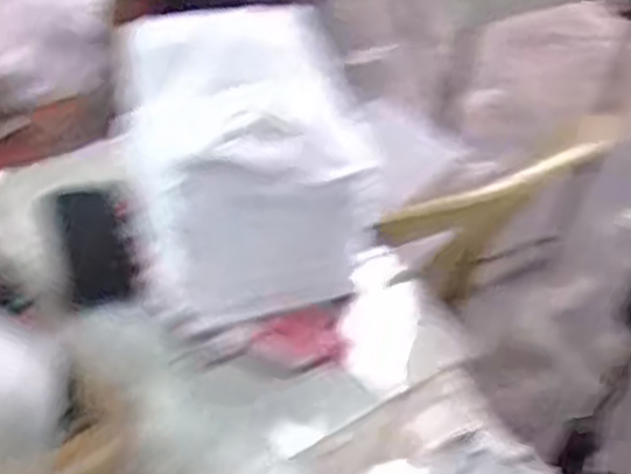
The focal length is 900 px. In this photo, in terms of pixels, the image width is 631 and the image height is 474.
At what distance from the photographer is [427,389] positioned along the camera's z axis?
2.637 ft

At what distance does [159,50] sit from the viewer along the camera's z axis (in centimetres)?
86.4

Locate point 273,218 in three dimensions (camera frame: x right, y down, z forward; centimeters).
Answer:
(-3.7, -1.6, 78.2)

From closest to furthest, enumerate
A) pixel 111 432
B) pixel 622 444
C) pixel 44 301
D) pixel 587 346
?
pixel 111 432
pixel 44 301
pixel 622 444
pixel 587 346

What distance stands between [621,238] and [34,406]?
1.654m

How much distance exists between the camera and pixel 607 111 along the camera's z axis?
2.496 meters

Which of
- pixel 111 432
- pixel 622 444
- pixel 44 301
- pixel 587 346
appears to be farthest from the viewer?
pixel 587 346

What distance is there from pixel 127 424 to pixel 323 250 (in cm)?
24.0

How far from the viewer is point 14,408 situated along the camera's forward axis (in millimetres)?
691

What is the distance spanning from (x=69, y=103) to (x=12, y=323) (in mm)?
1642

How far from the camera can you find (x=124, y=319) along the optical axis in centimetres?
82.9

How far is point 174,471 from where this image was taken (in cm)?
71.5

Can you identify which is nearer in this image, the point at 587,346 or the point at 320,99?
the point at 320,99

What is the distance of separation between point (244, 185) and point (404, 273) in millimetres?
218

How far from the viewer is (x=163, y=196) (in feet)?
2.495

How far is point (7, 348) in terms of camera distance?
72.9cm

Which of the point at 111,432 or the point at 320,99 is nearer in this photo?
the point at 111,432

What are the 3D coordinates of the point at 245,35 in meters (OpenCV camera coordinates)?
(-0.067, -0.193, 0.865)

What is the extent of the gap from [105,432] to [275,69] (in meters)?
0.377

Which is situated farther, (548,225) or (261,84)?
(548,225)

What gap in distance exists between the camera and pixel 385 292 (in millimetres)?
892

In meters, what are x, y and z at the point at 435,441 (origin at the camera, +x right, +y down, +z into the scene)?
(0.102, 0.174, 0.763)

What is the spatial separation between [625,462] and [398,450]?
1023 mm
